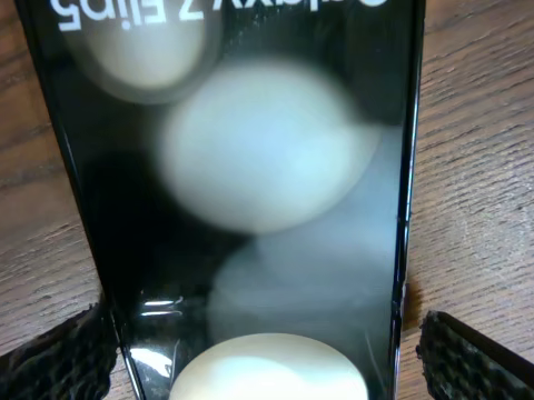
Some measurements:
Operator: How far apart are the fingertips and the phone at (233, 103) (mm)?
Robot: ~58 millimetres
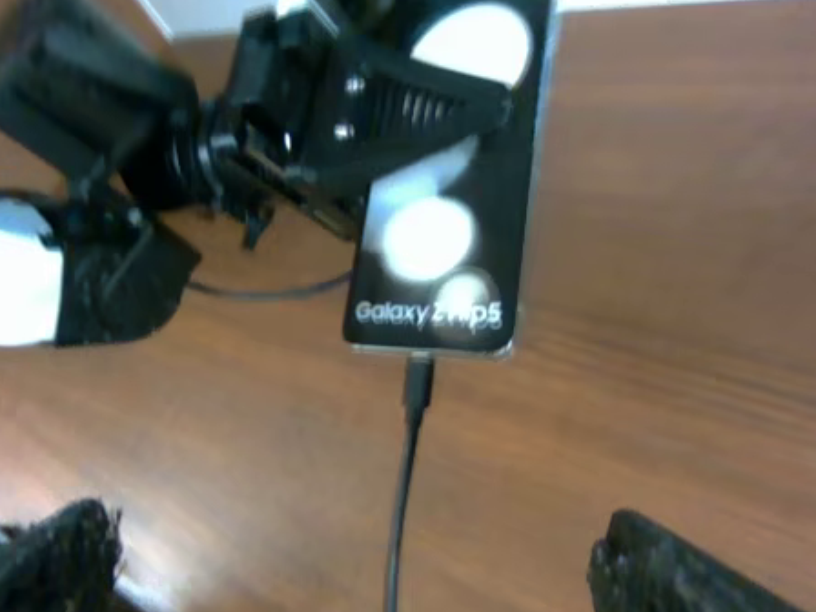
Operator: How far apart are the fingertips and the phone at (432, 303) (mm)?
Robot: ~130 millimetres
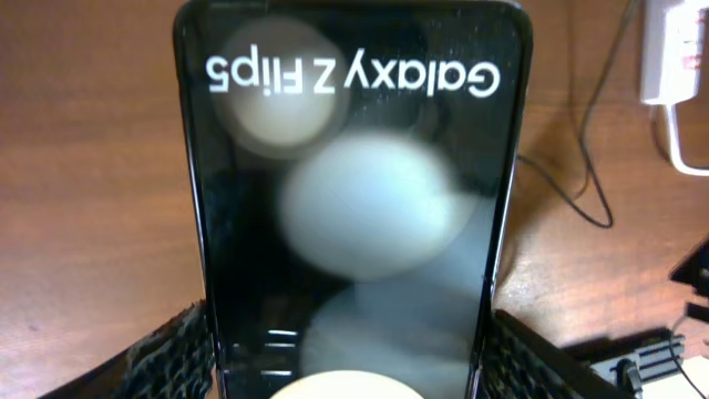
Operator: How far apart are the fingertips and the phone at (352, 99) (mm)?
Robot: ~59 millimetres
